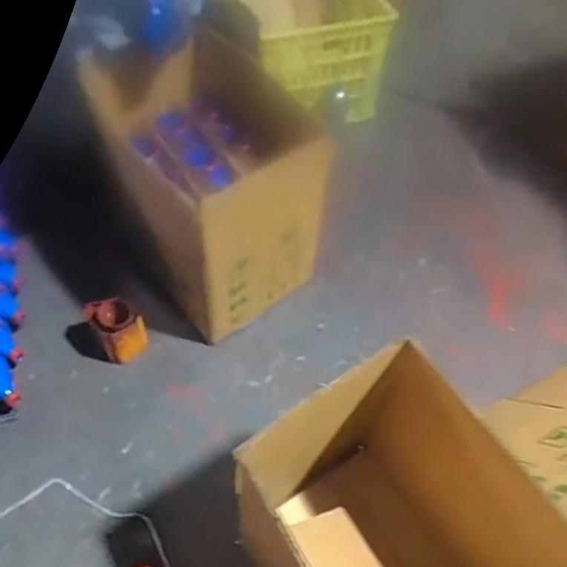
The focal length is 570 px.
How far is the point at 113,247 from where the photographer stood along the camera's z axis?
3.863 feet

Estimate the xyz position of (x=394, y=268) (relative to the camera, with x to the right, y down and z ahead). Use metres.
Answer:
(0.230, -0.031, 1.177)

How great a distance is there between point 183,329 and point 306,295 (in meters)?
0.259

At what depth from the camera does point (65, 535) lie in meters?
0.923

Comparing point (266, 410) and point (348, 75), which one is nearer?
point (266, 410)

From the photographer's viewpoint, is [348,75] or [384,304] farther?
[348,75]

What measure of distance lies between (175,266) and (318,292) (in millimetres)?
307

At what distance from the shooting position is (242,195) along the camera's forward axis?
1041 mm

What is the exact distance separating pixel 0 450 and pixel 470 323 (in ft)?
2.968

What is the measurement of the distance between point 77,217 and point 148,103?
26.6 centimetres

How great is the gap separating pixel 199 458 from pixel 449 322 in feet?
1.831

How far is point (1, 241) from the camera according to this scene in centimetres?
110.1

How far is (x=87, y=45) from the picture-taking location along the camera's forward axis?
1075 mm

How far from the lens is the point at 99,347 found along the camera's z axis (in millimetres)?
1072

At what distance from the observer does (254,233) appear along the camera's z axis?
1082mm

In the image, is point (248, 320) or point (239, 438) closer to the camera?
point (239, 438)

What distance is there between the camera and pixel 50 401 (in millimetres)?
1013

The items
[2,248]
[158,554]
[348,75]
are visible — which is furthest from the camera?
[348,75]

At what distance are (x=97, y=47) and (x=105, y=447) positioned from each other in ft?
2.439

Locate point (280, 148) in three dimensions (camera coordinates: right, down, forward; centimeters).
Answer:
(-0.5, -27.5, 116.1)

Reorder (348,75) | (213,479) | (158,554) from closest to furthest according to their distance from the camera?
(158,554) < (213,479) < (348,75)

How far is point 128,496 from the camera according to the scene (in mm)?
969

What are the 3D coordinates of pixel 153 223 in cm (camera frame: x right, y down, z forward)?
(-22.8, -10.6, 99.5)
